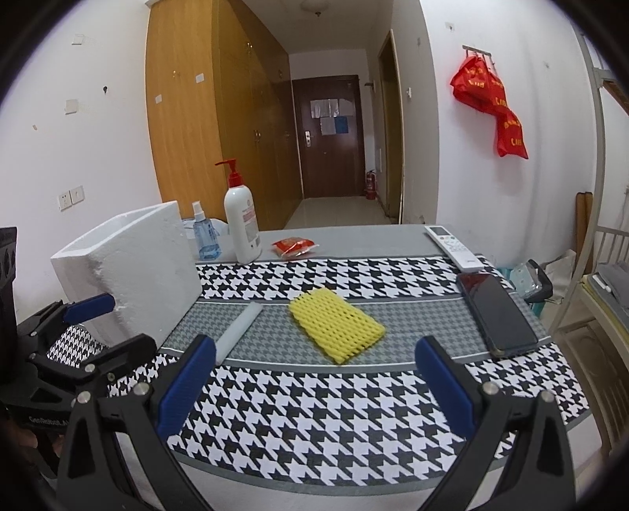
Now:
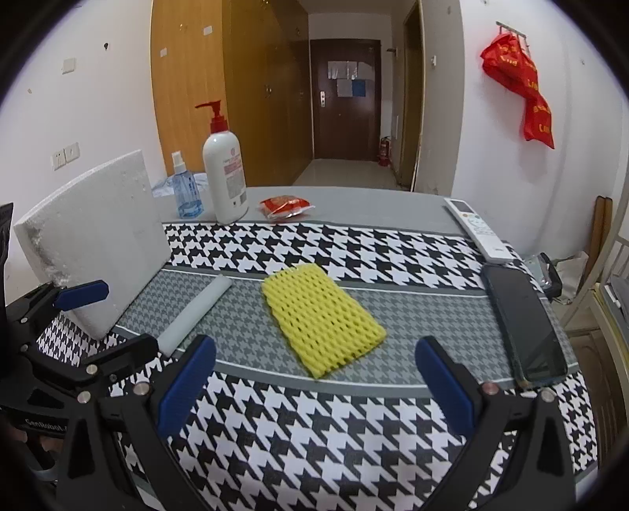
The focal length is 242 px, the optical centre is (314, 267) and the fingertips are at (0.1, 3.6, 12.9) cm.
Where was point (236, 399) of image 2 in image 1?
[281, 386]
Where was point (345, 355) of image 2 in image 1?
[357, 345]
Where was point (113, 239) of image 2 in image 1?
[159, 275]
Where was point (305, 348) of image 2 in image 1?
[329, 343]
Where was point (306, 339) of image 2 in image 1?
[328, 337]
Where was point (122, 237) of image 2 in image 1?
[166, 274]
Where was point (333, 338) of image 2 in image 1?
[347, 334]
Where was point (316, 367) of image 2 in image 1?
[338, 355]
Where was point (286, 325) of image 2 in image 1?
[312, 330]
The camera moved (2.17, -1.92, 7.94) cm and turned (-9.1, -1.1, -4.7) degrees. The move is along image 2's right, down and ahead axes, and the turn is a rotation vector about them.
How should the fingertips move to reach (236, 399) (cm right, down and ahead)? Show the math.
Same point in image 1: (281, 386)
Lens distortion: too large to triangulate
Estimated depth ≈ 15.3 cm
Right of the camera ≈ -5.8 cm
Down from the camera ≈ 9.8 cm
Offset = (right, down, depth) - fingertips = (-5.8, 9.8, 15.3) - (0.1, 3.6, 12.9) = (-5.9, 6.2, 2.4) cm
Would the fingertips close on that exact spot? no
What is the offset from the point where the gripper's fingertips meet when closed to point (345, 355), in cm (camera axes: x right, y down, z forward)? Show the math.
Same point in image 1: (357, 345)
Lens distortion: small
Without the rotation = (357, 345) rotated by (9.1, 1.1, 4.7) degrees = (355, 308)
Shift in y = 308 - 355 = -47 px
Pixels from centre = 308 - 267 = 41 px
Depth = (focal length · move down - pixels from centre · move ahead) / shift = (242 · (-1.92) - 41 · 7.94) / (-47) = (-464.64 - 325.54) / (-47) = -790.18 / (-47) = 16.8 cm
Right of the camera ≈ 2.3 cm
Down from the camera ≈ 6.5 cm
Offset = (right, down, depth) - fingertips = (2.3, 6.5, 16.8) - (0.1, 3.6, 12.9) = (2.2, 2.9, 3.9) cm
Would the fingertips close on that exact spot? no
